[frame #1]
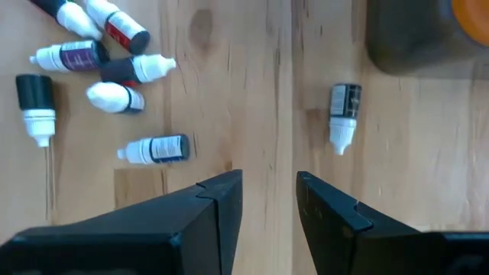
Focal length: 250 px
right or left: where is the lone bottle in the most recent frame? right
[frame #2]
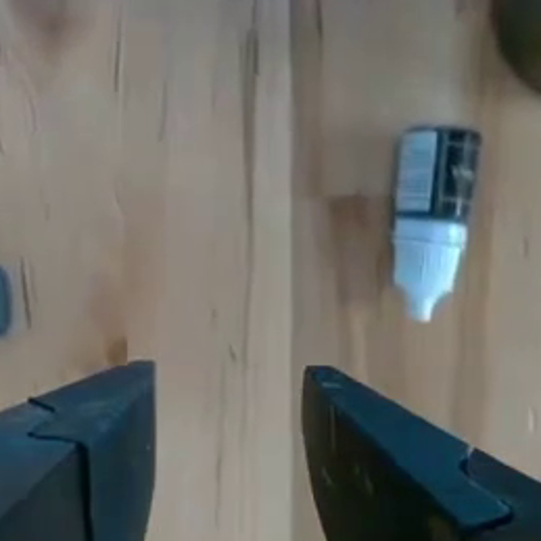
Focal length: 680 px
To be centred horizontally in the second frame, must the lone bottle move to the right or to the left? left
